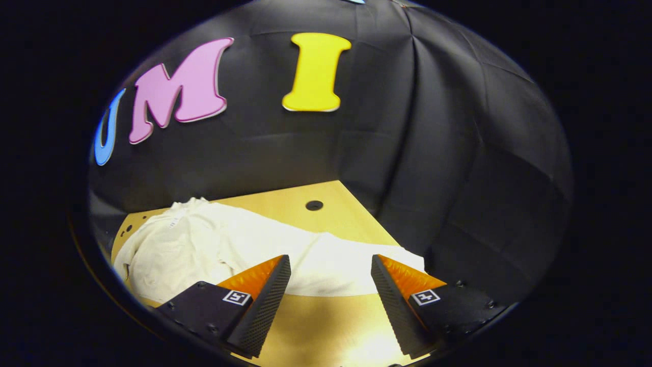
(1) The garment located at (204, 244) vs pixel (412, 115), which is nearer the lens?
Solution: The garment located at (204, 244).
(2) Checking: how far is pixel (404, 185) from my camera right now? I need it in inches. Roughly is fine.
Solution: 23 in.
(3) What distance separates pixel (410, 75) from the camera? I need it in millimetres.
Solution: 430 mm.
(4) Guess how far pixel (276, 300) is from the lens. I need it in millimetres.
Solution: 85 mm.
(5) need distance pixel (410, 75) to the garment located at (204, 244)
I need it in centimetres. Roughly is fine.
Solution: 91 cm.
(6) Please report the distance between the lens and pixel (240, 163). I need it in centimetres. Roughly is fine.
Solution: 45 cm.
